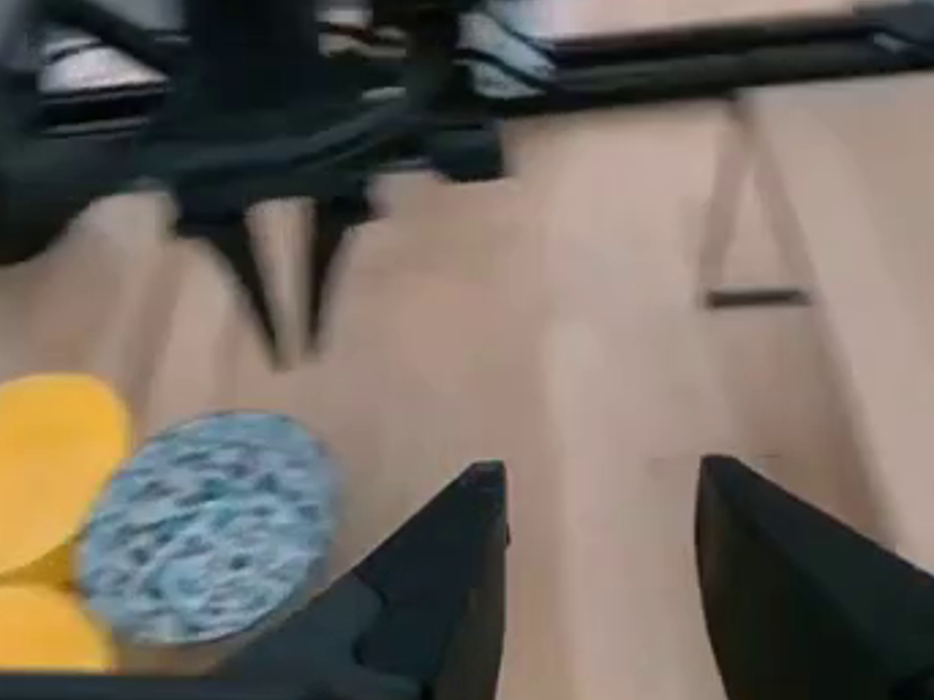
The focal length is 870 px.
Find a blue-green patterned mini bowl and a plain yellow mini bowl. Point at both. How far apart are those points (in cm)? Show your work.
Blue-green patterned mini bowl: at (211, 529), depth ≈ 43.3 cm
Plain yellow mini bowl: at (17, 627), depth ≈ 39.5 cm
Gap in the image plane ≈ 8.6 cm
Depth gap = 43.3 - 39.5 = 3.8 cm
Total distance = sqrt(gap in the image plane^2 + depth gap^2) = sqrt(8.6^2 + 3.8^2) = 9.4 cm
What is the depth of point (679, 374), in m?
0.492
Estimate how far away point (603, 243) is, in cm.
56.7
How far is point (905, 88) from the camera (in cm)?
40.0
